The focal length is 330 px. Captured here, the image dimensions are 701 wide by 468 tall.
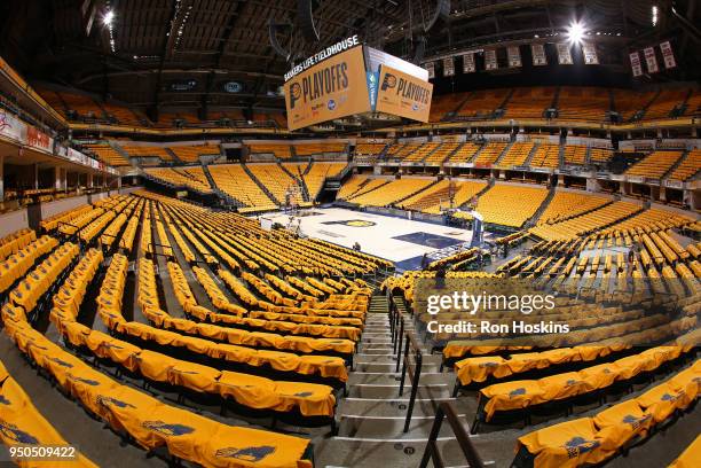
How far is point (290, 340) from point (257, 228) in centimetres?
1988

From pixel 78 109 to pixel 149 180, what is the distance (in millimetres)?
11326

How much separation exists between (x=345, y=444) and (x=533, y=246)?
2132cm

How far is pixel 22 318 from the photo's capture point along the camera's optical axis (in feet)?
19.6

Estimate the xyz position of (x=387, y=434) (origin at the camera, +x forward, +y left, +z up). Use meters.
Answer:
(3.63, -0.41, -2.22)

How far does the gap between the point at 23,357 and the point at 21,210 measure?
1173cm

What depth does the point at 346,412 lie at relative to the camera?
4094 millimetres

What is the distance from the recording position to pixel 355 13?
3192 centimetres

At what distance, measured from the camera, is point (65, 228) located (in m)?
14.3

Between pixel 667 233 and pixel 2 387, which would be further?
pixel 667 233

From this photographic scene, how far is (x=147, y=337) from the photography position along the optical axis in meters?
5.36

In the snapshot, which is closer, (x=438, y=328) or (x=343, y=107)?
(x=438, y=328)

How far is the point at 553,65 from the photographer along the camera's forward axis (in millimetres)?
40344

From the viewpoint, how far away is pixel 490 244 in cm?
2117

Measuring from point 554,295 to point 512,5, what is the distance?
27.7 m

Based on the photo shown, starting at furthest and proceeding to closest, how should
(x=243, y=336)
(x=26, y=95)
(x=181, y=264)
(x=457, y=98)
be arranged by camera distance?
(x=457, y=98), (x=26, y=95), (x=181, y=264), (x=243, y=336)

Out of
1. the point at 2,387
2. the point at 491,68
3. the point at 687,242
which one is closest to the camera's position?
the point at 2,387

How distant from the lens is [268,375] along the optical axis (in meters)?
4.51

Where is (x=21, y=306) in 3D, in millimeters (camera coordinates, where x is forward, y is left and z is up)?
(6309, 6341, -1401)

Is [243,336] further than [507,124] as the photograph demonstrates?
No

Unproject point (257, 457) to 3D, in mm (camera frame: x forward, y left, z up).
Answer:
(2559, 729, -1740)

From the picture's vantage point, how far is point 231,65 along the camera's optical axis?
40.8 meters

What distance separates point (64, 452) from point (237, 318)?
4540mm
